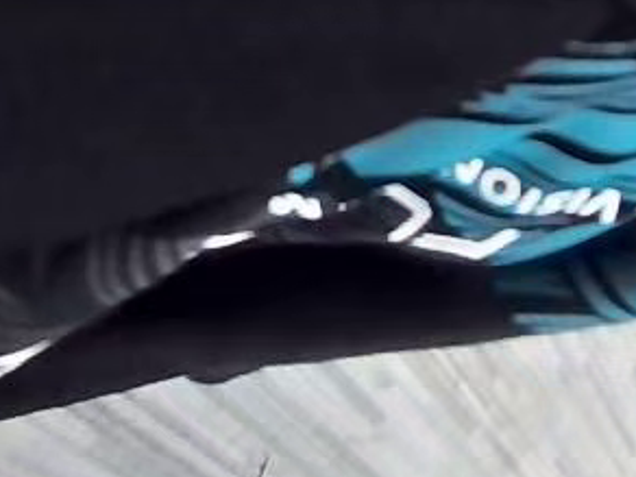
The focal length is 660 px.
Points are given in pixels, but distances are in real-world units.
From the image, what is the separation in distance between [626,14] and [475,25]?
0.049 feet

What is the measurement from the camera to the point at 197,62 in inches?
2.57

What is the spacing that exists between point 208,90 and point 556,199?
0.05m

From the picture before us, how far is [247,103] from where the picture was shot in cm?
6.8

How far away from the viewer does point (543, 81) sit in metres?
0.07

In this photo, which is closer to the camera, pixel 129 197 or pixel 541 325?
pixel 129 197

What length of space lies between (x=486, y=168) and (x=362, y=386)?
0.97m

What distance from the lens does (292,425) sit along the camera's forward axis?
0.99 metres

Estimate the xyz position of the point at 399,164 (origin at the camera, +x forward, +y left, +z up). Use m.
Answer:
(0.079, -0.010, 0.009)

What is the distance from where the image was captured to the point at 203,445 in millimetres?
948

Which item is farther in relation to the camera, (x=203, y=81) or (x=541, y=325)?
(x=541, y=325)

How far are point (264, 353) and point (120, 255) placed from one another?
0.06 meters

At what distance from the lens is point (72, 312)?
9.1 centimetres

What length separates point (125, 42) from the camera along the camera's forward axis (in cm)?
6.5

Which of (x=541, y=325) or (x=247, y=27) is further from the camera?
(x=541, y=325)

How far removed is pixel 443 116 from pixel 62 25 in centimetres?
3.9

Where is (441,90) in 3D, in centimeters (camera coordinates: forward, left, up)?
(6.7, -1.3, 1.6)

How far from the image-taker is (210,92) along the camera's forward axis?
0.221 feet

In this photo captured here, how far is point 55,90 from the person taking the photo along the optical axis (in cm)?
6.8

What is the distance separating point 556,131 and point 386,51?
2.4 cm

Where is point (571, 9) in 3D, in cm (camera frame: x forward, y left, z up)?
(6.0, -2.5, 2.2)
